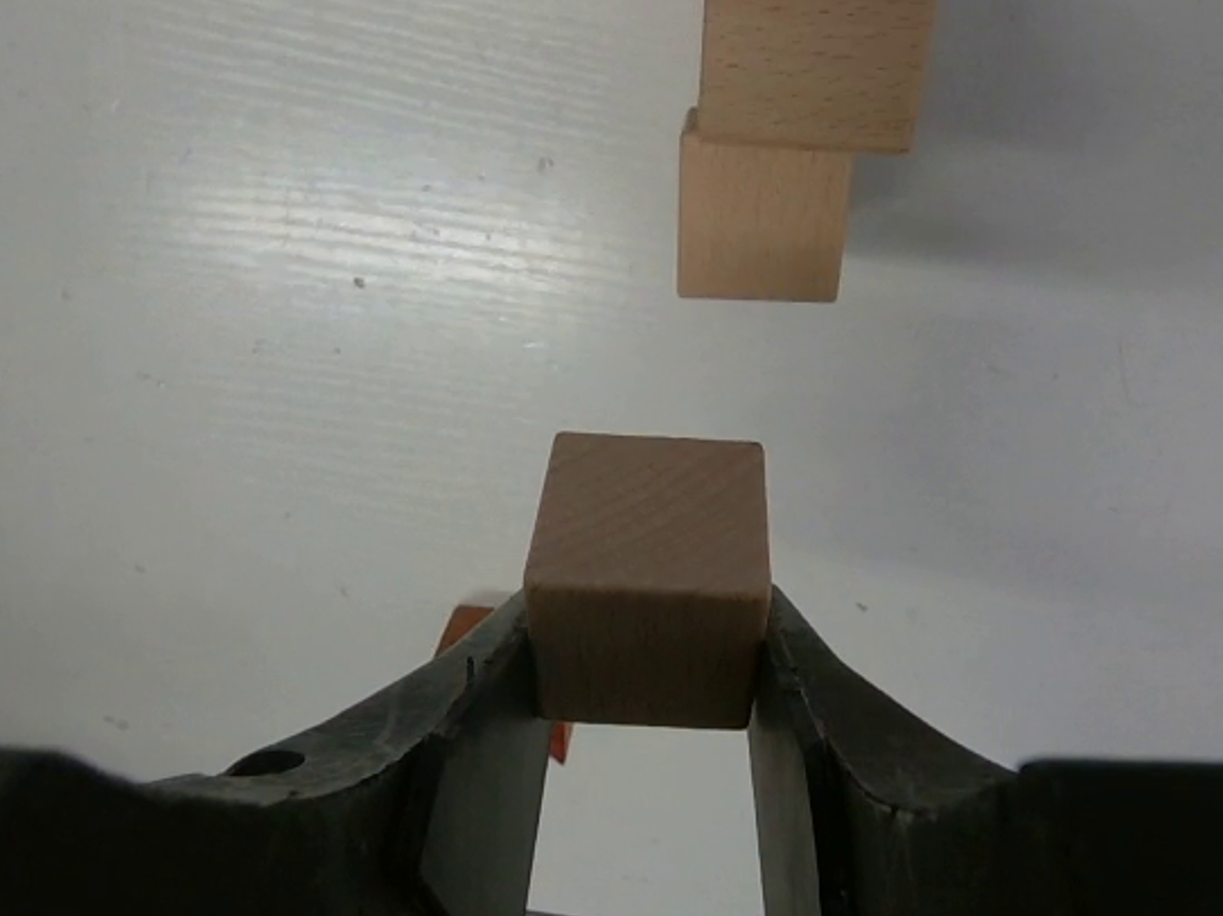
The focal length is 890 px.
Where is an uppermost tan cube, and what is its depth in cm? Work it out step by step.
Pixel: (813, 50)
Edge pixels: (705, 44), (925, 57)
Size in the image = sqrt((925 - 705)^2 + (57 - 44)^2) = 220 px
Real size: about 2.9 cm
Distance = focal length * real size / size in the image = 890 * 2.9 / 220 = 11.7 cm
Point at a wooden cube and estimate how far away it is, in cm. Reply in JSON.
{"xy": [648, 569], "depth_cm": 11.1}
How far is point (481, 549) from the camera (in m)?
0.291
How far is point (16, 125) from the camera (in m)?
0.229
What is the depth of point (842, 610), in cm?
29.6
